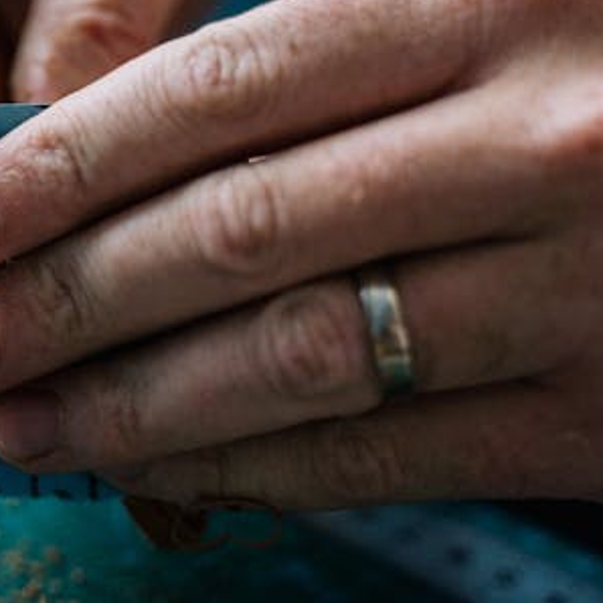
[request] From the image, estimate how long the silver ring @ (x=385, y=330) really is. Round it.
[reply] 2 centimetres
